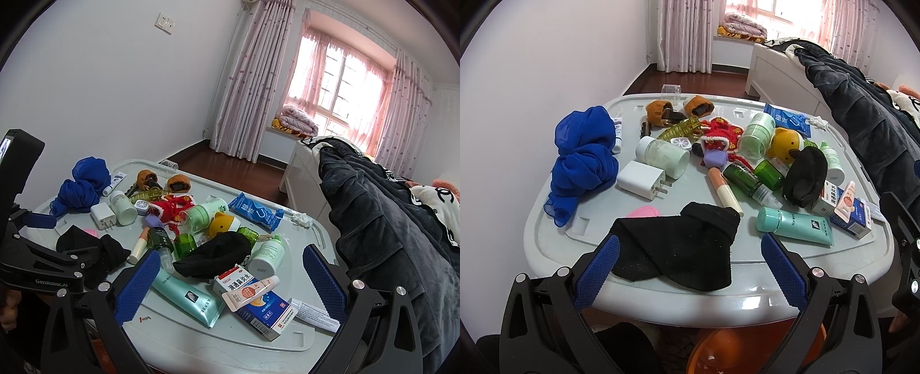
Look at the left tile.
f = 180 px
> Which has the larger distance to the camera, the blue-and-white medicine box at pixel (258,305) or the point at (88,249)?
I'd go with the blue-and-white medicine box at pixel (258,305).
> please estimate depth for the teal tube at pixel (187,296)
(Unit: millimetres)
The teal tube at pixel (187,296) sits about 193 millimetres away.
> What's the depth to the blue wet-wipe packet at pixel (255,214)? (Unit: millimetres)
403 millimetres or so.
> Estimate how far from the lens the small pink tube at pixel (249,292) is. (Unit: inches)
The depth is 7.9 inches.
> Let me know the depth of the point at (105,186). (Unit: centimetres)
32.4 centimetres or so.
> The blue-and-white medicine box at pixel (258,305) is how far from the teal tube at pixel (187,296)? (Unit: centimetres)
Roughly 9.1 centimetres in a straight line.
